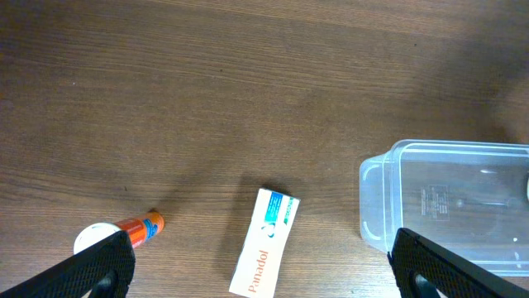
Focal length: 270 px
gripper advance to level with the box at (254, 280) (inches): 5.3
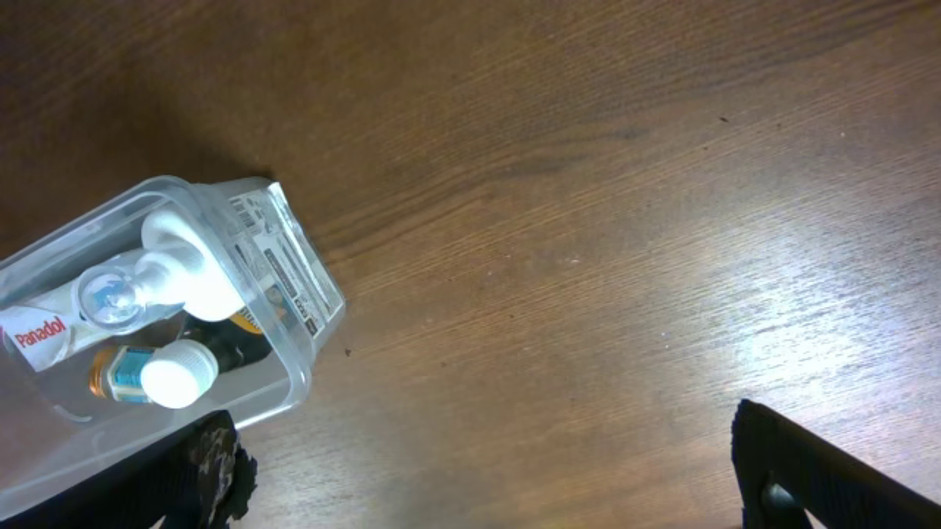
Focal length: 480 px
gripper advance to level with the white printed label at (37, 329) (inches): 8.2
